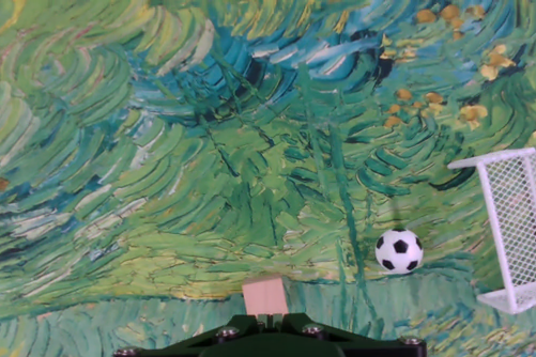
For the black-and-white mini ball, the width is 3 cm.
